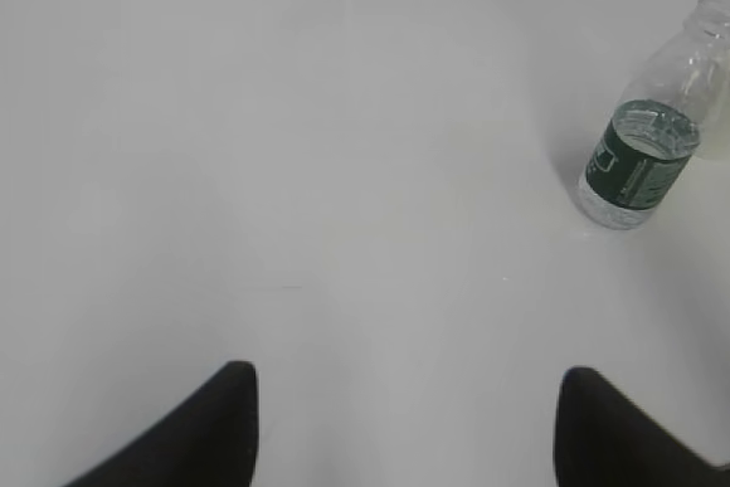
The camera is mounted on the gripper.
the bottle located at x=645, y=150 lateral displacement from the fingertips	14.3 centimeters right
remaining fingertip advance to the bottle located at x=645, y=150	27.7 centimeters
